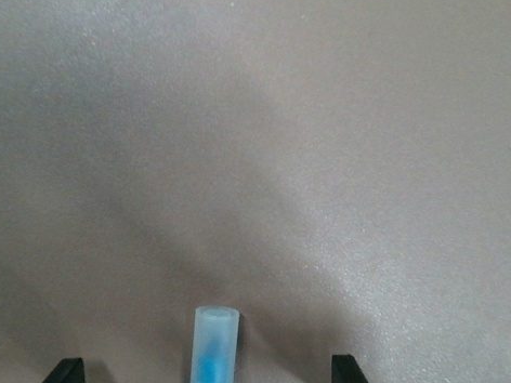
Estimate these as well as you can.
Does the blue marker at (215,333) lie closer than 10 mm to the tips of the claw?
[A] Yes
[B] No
B
